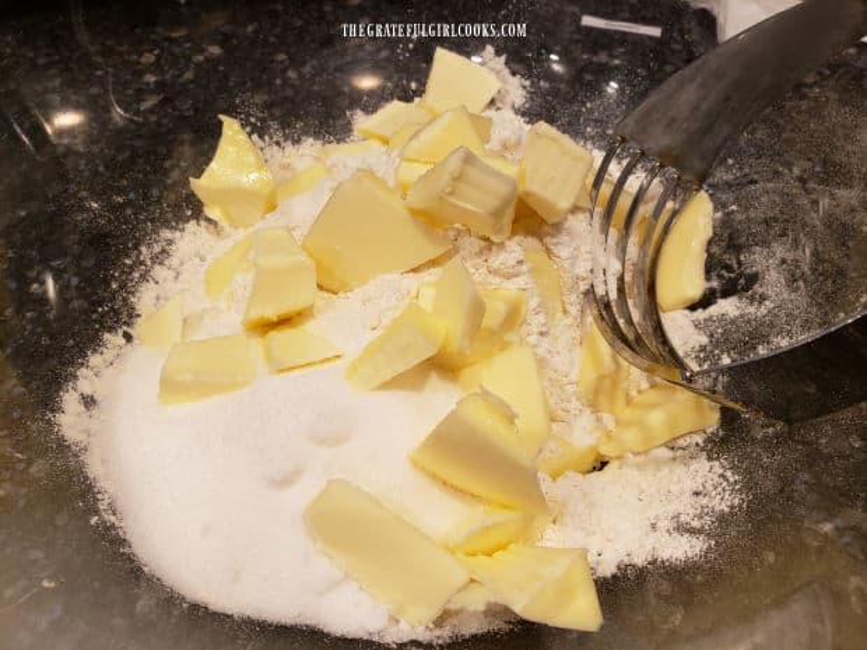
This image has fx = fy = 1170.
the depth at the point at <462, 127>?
33 centimetres

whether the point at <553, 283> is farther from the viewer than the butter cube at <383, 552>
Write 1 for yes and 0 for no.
1

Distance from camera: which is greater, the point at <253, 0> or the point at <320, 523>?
the point at <253, 0>

